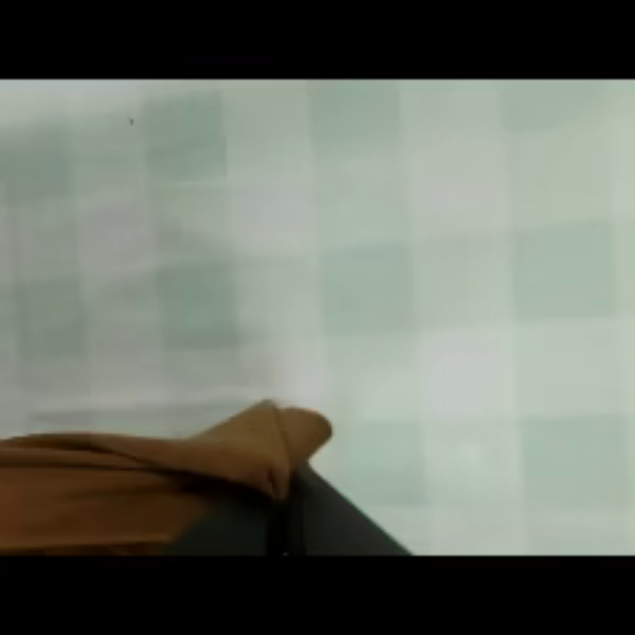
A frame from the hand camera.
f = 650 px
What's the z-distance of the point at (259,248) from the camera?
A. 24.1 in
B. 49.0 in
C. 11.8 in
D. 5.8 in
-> C.
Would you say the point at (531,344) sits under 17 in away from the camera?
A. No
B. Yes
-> B.
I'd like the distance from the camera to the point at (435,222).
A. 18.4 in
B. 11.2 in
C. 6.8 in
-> B.
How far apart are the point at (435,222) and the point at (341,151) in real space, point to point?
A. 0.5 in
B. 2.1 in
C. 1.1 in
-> B.
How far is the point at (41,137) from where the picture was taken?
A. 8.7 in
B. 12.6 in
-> B.
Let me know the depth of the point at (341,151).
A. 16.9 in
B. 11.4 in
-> B.
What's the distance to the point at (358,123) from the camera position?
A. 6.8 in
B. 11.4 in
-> B.
